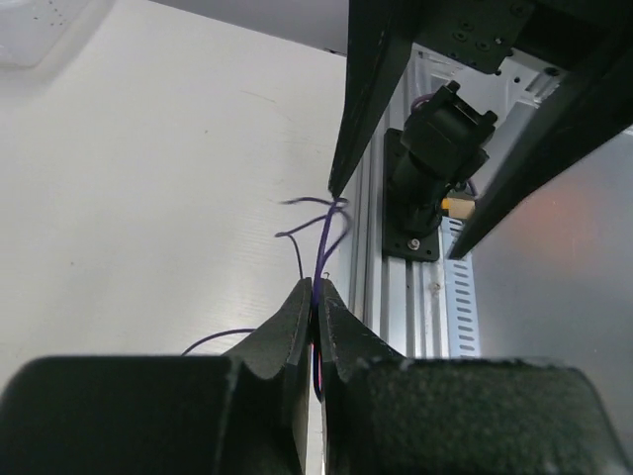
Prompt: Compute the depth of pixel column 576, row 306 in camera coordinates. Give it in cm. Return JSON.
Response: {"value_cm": 47.6}

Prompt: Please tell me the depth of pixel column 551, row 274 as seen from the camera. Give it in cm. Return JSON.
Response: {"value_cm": 49.2}

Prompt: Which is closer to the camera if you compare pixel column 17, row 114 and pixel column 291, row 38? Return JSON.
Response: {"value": "pixel column 17, row 114"}

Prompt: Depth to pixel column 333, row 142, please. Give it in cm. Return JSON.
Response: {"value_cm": 51.8}

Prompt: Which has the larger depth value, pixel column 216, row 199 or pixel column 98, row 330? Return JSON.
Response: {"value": "pixel column 216, row 199"}

